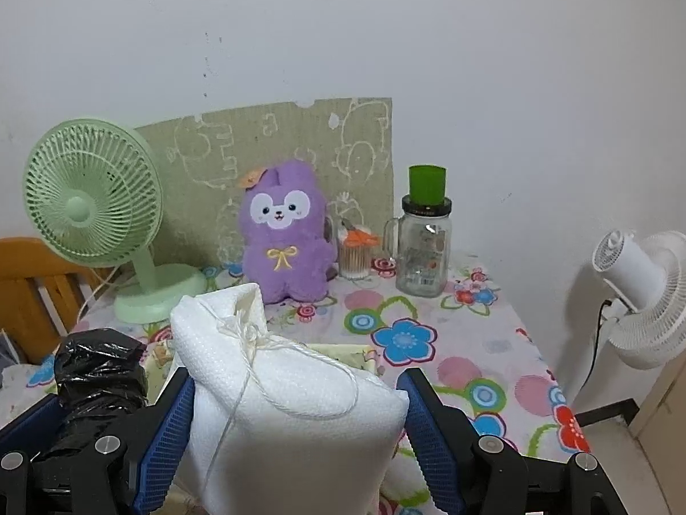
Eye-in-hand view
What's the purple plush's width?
121 millimetres
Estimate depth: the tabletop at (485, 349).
386 millimetres
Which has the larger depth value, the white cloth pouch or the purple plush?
the purple plush
